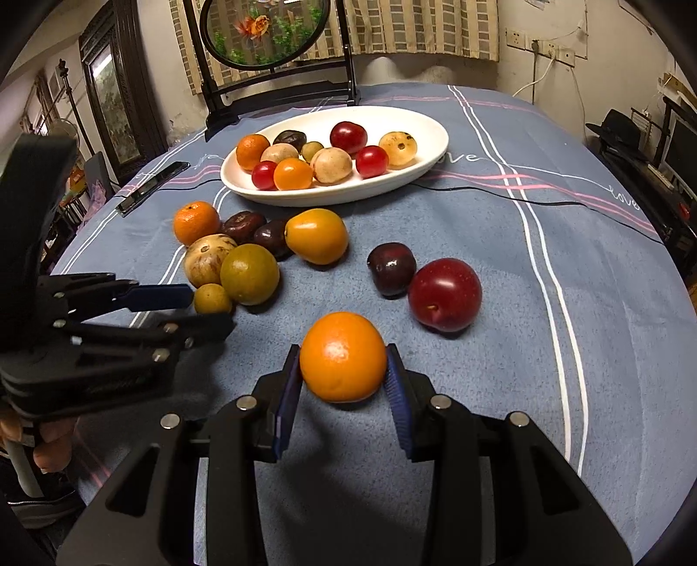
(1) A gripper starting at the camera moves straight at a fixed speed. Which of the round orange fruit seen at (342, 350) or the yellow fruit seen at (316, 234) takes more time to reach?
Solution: the yellow fruit
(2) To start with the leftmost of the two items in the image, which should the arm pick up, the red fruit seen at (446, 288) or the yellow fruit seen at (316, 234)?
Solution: the yellow fruit
